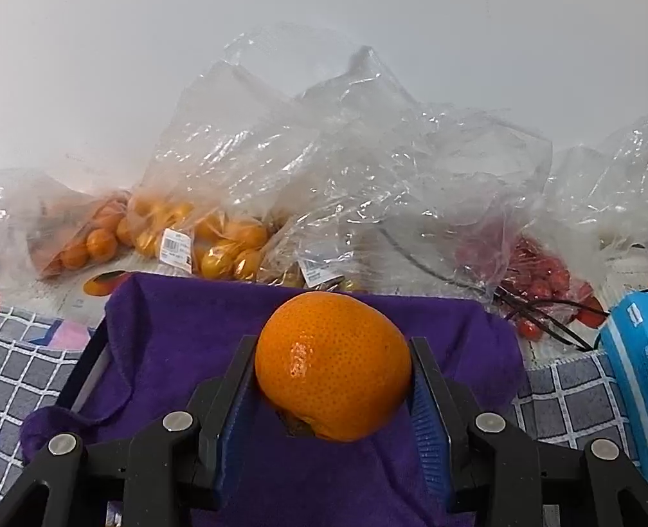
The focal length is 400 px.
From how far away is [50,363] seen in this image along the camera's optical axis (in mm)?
317

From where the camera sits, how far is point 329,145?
0.331 metres

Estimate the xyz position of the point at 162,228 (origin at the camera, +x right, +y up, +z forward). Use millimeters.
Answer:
(-177, 37, 410)

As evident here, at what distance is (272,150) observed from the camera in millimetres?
367

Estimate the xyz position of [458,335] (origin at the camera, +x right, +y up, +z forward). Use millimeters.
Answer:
(107, -58, 299)

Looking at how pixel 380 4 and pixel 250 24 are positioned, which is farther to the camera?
pixel 250 24

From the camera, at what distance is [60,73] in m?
0.380

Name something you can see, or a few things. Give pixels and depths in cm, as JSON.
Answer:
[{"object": "larger orange", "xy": [333, 365], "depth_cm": 9.2}]

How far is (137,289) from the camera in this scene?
13.75 inches

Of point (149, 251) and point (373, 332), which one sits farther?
point (149, 251)

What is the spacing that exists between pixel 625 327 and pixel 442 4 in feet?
1.087

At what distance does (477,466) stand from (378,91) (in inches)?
13.63

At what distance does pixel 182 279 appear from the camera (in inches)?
13.82

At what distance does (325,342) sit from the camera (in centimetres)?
9.5

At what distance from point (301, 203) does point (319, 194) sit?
0.084ft

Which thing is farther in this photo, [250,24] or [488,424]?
[250,24]

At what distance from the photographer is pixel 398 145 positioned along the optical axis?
29.1 cm

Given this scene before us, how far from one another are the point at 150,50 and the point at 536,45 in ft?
1.348
